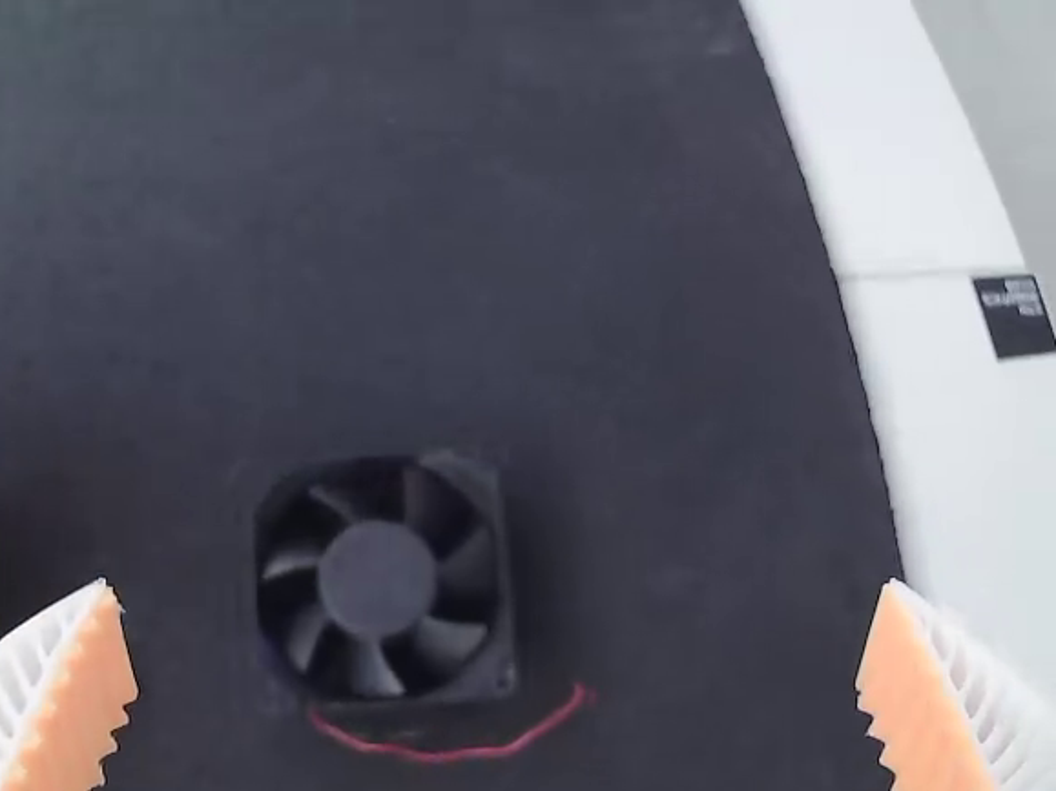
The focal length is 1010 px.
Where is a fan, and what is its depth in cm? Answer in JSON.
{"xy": [376, 580], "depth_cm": 35.9}
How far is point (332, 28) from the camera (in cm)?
47.9
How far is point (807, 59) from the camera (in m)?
0.494
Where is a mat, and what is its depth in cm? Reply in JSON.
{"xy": [438, 219], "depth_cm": 44.1}
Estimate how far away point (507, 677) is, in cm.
34.6
